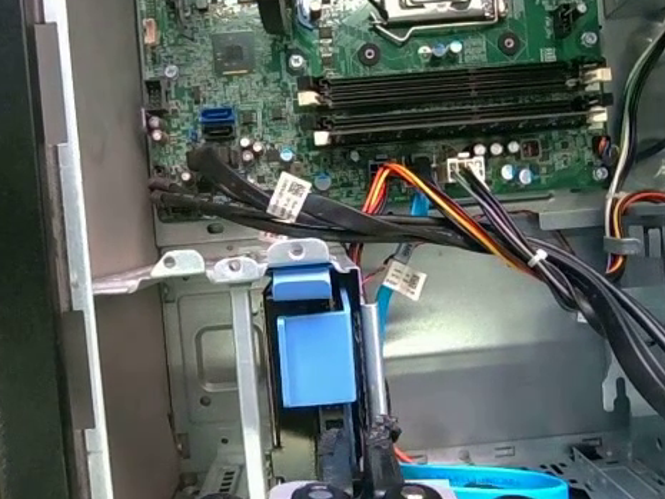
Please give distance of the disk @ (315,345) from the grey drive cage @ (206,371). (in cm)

17.3 centimeters

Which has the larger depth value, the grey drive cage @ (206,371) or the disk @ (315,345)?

The grey drive cage

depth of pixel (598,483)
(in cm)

29.0 centimeters

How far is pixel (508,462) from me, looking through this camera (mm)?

320 millimeters

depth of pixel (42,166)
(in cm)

14.2 centimeters

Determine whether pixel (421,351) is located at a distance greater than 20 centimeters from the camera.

Yes

